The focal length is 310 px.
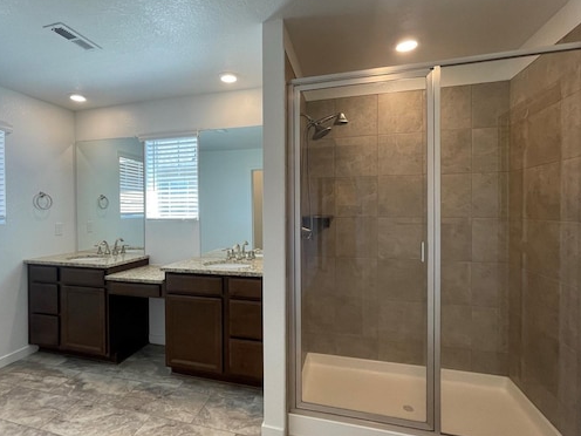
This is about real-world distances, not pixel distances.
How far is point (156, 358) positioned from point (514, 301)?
3.00m

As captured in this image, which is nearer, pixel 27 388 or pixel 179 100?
pixel 27 388

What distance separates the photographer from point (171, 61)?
2.26 meters

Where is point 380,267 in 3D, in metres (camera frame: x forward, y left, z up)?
(2.67, -0.73, -0.41)

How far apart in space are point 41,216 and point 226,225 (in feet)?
6.16

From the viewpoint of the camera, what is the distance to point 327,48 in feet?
7.23

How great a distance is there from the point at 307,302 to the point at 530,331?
151cm

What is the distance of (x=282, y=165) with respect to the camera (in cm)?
185

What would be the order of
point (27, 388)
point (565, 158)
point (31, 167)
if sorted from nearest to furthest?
point (565, 158) → point (27, 388) → point (31, 167)

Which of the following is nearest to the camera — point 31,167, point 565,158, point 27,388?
point 565,158

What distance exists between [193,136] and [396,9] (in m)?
1.99

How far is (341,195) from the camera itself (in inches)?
106

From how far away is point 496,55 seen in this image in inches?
69.8

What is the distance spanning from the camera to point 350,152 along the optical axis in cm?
263

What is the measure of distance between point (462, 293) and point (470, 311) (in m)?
0.15

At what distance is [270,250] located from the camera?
1.87 metres

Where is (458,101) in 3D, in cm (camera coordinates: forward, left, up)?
(243, -124, 88)

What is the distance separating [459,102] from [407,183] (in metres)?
0.71

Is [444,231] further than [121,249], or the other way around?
[121,249]

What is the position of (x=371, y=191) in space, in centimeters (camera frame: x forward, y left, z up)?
(262, -66, 22)

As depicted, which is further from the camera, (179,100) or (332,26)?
(179,100)

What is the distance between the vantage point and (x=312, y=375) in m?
2.44

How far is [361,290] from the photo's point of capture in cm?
273
